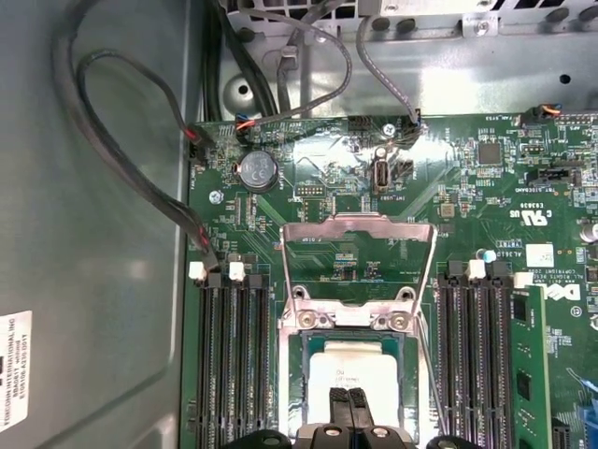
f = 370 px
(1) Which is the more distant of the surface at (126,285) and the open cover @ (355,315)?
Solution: The open cover @ (355,315), it's more distant.
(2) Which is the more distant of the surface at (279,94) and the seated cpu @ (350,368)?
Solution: The surface at (279,94), it's more distant.
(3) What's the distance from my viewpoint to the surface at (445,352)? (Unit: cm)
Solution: It's about 18.3 centimeters away.
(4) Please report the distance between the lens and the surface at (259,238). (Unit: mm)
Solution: It's roughly 201 millimeters from the lens.
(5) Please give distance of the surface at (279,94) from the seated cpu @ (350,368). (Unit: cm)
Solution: My estimate is 15.9 centimeters.
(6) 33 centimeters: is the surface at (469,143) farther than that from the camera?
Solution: Nope
